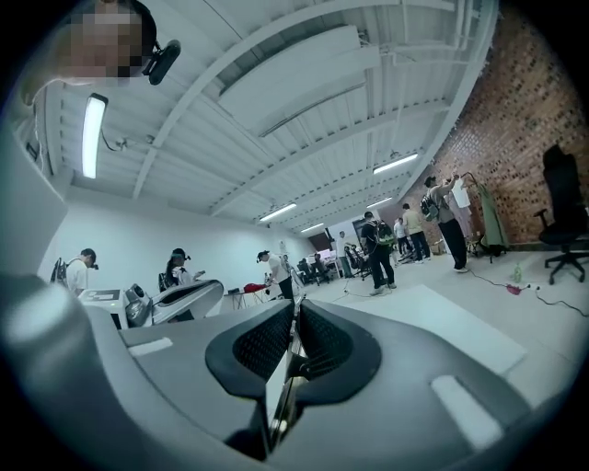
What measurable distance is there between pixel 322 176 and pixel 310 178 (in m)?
0.312

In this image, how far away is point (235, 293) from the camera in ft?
9.632

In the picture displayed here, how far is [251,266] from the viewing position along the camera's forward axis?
148.94 inches

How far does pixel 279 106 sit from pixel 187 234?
2.968 m

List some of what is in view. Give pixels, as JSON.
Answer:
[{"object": "brick wall", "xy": [544, 137]}]

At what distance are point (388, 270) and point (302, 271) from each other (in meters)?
3.377

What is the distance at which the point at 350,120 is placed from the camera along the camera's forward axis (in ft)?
5.902

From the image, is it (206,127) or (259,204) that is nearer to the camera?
(206,127)

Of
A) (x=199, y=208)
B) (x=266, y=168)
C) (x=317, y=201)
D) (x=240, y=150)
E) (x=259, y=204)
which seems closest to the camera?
(x=240, y=150)

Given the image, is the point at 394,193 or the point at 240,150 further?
the point at 394,193

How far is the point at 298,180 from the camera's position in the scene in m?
3.239

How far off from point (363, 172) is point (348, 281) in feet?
10.925

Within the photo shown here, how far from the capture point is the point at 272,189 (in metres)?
3.272

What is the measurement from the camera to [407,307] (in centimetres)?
44.0

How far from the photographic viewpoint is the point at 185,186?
85.87 inches

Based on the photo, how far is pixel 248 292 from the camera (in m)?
2.617

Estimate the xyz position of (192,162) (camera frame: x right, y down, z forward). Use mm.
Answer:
(-1640, -1103, 1767)

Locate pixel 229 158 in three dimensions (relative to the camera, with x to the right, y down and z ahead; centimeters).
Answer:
(-109.4, -120.2, 199.9)
